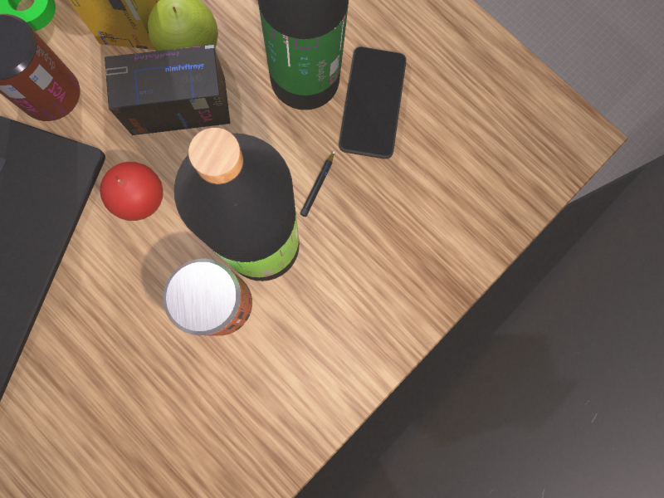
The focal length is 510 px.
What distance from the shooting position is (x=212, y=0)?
2.166 ft

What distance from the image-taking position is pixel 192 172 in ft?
1.098

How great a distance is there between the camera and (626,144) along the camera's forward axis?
4.676 feet

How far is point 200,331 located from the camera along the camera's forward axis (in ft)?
1.581

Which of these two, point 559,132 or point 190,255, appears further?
point 559,132

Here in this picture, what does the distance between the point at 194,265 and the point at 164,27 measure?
0.283 metres

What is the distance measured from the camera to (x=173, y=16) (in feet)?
1.881

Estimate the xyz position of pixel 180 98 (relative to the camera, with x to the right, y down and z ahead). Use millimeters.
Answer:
(-165, -164, 556)

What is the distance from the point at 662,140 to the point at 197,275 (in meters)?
1.453

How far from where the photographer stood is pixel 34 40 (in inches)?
20.74

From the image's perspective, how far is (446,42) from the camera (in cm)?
66.4

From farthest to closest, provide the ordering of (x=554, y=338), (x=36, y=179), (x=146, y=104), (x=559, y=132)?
(x=559, y=132)
(x=36, y=179)
(x=146, y=104)
(x=554, y=338)

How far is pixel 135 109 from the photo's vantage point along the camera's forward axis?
1.839ft

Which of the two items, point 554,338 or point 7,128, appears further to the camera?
point 7,128

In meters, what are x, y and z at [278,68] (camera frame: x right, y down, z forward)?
(-0.059, -0.198, 0.560)

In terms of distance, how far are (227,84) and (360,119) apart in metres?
0.174

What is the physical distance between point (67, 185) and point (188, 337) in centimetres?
22.9
